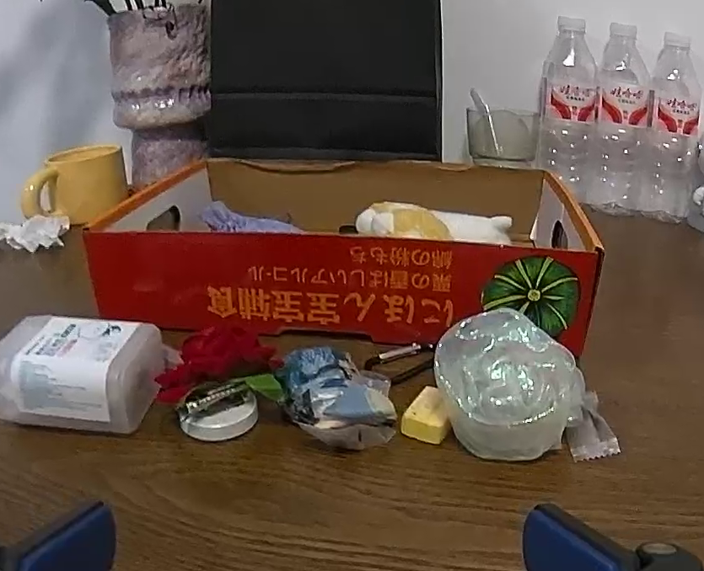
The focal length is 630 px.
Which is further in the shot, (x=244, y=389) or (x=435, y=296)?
(x=435, y=296)

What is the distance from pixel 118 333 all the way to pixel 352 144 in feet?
1.37

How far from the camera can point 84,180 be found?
65.6 centimetres

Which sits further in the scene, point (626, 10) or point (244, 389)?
point (626, 10)

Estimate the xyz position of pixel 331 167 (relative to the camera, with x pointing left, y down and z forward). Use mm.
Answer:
(18, -111, 581)

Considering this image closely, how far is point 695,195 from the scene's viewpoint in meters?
0.68

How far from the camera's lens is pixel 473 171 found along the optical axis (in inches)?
22.10

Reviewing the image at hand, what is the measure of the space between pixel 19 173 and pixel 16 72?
17.1 centimetres

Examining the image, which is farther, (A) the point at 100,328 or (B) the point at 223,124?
(B) the point at 223,124

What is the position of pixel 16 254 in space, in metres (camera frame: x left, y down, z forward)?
(0.344, -0.039, 0.583)

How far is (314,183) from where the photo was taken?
0.59 metres

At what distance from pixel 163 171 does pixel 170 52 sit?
149 mm

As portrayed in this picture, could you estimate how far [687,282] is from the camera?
0.51 metres

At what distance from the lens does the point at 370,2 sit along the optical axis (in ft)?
2.02

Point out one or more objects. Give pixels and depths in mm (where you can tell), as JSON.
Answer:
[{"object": "red cardboard box", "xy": [337, 292], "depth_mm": 380}, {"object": "clear plastic jar", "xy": [72, 372]}, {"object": "crumpled clear wrapper", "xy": [510, 389]}, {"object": "white lid", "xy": [220, 422], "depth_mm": 296}, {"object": "yellow block", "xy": [426, 414], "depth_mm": 300}]

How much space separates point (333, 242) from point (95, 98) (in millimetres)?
658

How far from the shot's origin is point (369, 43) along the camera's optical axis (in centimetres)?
63.1

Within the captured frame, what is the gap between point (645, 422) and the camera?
12.24 inches
